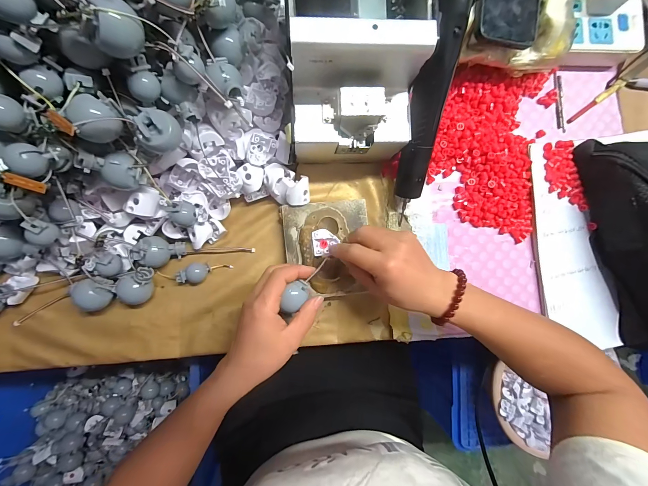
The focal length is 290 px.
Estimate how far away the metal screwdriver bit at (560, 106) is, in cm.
39.6
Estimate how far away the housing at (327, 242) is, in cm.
34.2
